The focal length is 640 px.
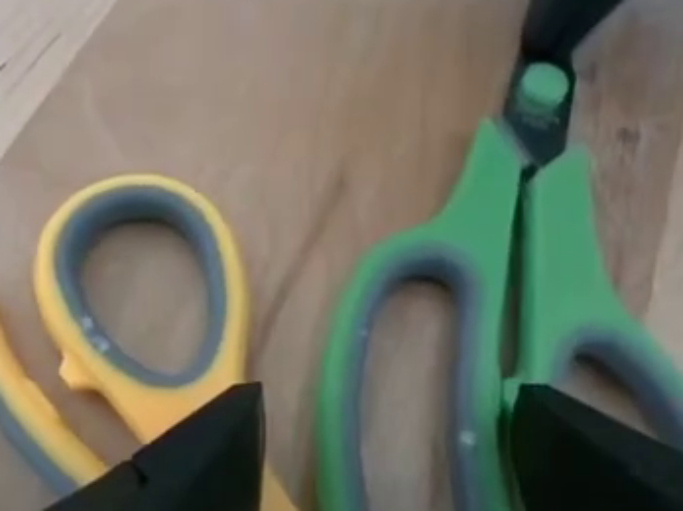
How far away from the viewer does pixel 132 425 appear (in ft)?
0.31

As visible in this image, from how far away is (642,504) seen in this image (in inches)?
2.66

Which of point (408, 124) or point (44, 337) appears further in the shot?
point (408, 124)

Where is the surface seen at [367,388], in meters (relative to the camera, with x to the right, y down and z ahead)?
(0.004, 0.023, 0.108)

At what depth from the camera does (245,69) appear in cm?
12.9

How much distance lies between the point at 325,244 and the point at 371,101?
34 millimetres

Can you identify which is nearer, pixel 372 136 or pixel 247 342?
pixel 247 342

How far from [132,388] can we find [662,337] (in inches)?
3.77

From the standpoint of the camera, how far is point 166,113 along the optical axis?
0.12 metres

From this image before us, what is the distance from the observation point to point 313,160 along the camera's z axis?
12.3 centimetres

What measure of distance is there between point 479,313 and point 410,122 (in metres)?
0.04

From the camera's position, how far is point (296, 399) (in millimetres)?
105

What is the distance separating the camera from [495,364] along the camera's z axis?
108 mm

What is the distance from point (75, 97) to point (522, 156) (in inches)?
3.46

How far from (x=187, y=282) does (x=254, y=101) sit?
0.04 meters

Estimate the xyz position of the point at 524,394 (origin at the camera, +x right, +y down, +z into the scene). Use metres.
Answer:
(0.029, 0.022, 0.100)

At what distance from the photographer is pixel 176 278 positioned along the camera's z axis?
11.0cm

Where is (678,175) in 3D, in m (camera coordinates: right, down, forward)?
(0.070, -0.016, 0.135)

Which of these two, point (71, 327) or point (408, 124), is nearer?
point (71, 327)

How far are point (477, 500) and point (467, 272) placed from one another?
3.9cm

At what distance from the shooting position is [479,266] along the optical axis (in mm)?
115
